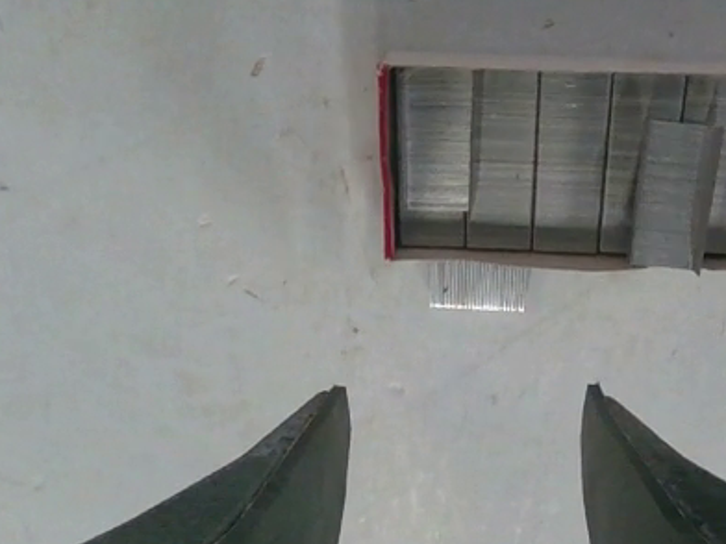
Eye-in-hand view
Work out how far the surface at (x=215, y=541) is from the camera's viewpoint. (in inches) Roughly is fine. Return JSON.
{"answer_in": 3}
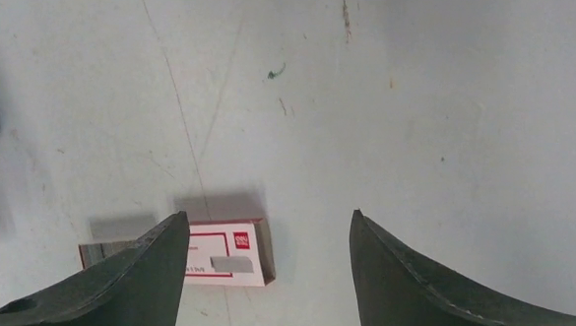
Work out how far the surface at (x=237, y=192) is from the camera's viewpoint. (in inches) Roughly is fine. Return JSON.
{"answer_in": 10}
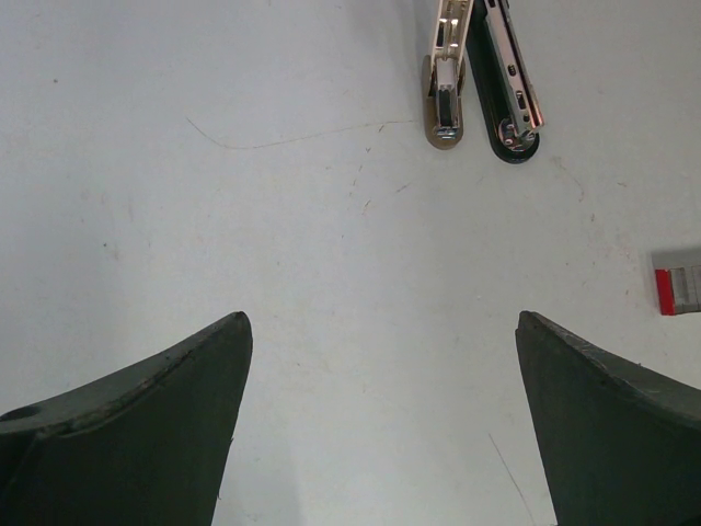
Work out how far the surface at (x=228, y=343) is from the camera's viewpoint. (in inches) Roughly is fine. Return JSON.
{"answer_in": 5}
